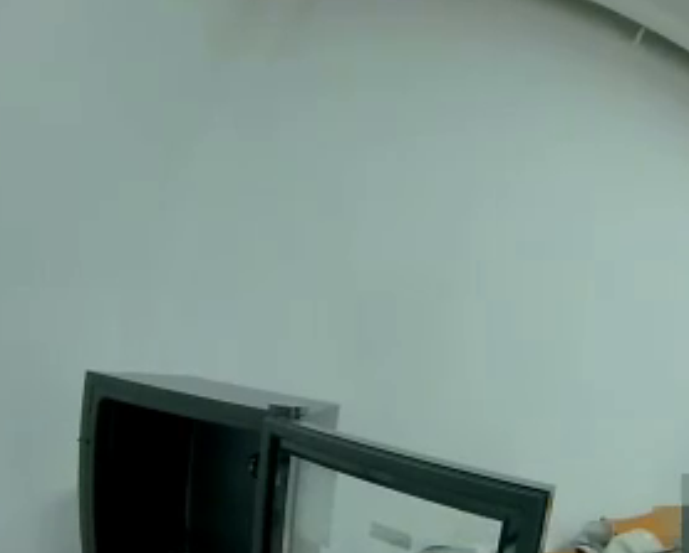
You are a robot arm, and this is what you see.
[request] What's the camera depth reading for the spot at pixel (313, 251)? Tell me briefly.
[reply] 111.9 centimeters or so.
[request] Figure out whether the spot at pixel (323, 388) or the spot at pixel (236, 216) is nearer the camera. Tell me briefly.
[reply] the spot at pixel (323, 388)
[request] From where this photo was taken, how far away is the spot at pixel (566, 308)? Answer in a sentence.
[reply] It's 94.7 centimeters away.
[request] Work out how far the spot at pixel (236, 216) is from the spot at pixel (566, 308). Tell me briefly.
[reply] Estimated: 99.3 centimeters.
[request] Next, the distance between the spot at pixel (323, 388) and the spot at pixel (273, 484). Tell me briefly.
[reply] Somewhere around 53.8 centimeters.
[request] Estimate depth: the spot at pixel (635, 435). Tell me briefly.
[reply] Approximately 79.4 centimeters.
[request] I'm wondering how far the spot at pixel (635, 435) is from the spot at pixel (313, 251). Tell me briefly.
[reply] Somewhere around 109.7 centimeters.
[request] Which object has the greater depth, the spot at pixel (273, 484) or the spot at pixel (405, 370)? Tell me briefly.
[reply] Farther: the spot at pixel (405, 370)
